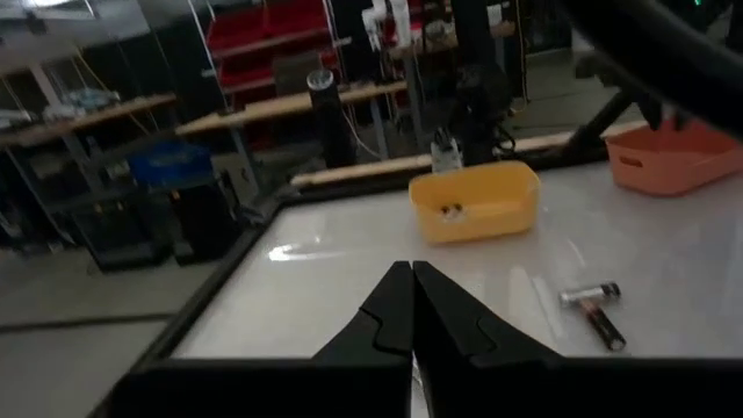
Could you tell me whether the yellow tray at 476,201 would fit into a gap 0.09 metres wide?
no
